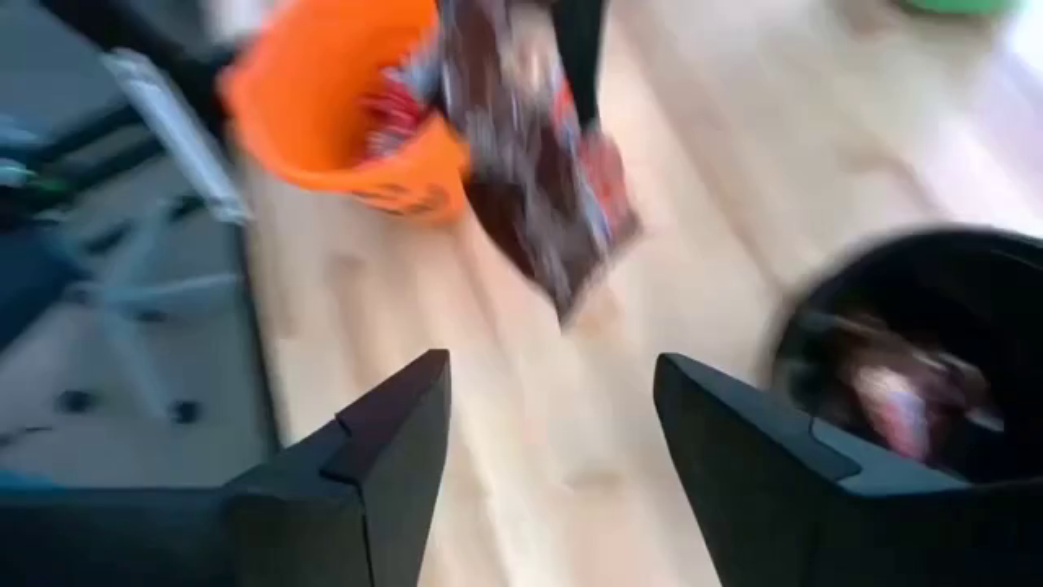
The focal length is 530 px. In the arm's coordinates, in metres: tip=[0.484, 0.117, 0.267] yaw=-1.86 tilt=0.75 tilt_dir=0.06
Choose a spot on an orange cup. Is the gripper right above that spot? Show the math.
Orange cup: at (333, 98)
Spot straight below the gripper: (659, 444)
Error right in the picture ≈ -0.209 m
Error up in the picture ≈ 0.248 m
Picture right, in the arm's axes = (cos(yaw), sin(yaw)) = (cos(-1.86), sin(-1.86)) = (-0.285, -0.958)
Picture up, in the arm's axes = (-sin(yaw), cos(yaw)) = (0.958, -0.285)
Move = error right * picture right + error up * picture up = -0.209 * (-0.285, -0.958) + 0.248 * (0.958, -0.285) = (0.297, 0.130) m
New position = tip + move = (0.484, 0.117) + (0.297, 0.130) = (0.781, 0.247) m
Distance to move = sqrt(0.297^2 + 0.130^2) = 0.324 m
Lined up (within 0.02 m)? 0.324 >= 0.02, so no
